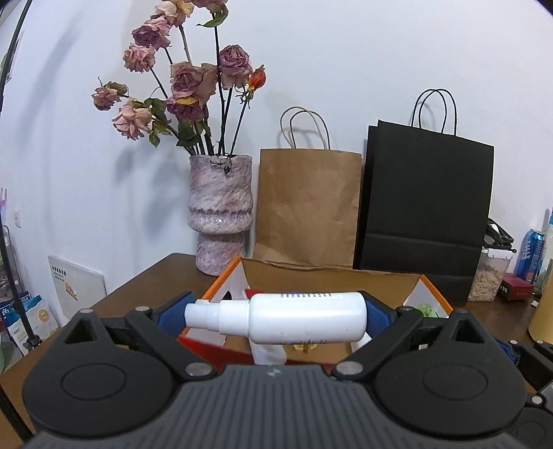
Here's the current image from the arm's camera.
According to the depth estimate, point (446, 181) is 376 mm from the camera.
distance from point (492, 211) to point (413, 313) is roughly 598 mm
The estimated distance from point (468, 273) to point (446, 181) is 186 mm.
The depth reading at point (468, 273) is 394 mm.
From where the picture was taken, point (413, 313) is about 89 mm away.
